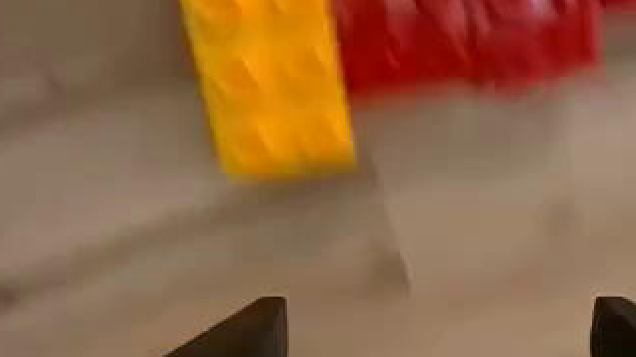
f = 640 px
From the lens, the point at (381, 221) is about 186 mm away.
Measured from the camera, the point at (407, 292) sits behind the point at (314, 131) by 42 mm.
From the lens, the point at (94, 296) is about 187 mm away.
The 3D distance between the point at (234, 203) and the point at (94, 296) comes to 48 mm.
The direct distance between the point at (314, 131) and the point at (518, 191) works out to 71 mm.
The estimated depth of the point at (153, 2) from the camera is 167 mm.
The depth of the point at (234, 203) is 182 mm.
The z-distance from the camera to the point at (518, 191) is 186 mm.
